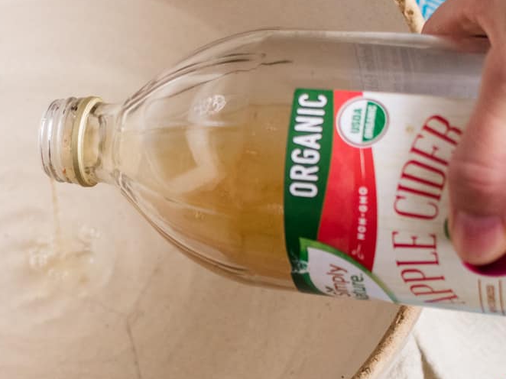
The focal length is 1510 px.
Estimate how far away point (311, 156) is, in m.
0.42
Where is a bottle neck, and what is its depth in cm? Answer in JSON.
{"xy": [78, 140], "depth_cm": 48.3}
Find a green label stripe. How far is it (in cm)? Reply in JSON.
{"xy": [307, 167], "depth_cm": 42.5}
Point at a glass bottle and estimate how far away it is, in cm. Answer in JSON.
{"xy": [293, 162], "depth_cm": 42.8}
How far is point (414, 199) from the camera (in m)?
0.42
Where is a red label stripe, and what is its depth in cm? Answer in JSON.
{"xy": [350, 196], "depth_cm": 42.2}
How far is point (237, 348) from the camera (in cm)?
57.2
